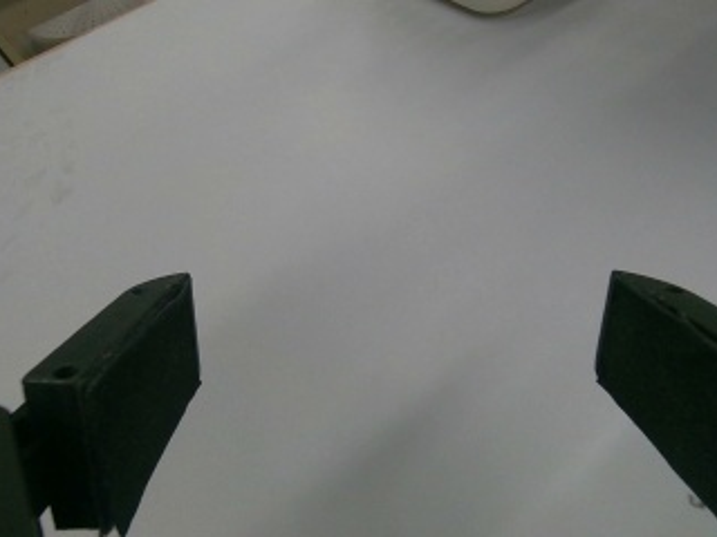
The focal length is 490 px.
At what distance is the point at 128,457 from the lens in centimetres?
7.1

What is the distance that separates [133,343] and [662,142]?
22.0cm

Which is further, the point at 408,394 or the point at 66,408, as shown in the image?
the point at 408,394

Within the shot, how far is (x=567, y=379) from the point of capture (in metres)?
0.156

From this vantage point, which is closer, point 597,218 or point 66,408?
point 66,408

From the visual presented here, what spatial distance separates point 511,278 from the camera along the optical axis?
0.594 ft

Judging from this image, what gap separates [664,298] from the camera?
8.1 cm

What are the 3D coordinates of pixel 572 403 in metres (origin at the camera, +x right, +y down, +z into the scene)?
(0.066, 0.042, 0.152)

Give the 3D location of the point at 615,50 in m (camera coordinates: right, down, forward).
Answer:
(0.129, -0.110, 0.246)

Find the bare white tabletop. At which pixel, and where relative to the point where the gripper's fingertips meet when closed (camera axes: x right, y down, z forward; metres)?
(375, 168), offset (0.001, -0.054, 0.114)

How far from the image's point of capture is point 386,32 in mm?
294

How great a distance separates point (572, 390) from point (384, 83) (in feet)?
0.607

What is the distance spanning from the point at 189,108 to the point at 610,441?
0.268 m

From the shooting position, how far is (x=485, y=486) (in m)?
0.142

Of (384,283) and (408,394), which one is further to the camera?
(384,283)

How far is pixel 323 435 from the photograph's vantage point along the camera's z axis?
15.9 cm

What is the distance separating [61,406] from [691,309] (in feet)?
0.306

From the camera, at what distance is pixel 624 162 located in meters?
0.204
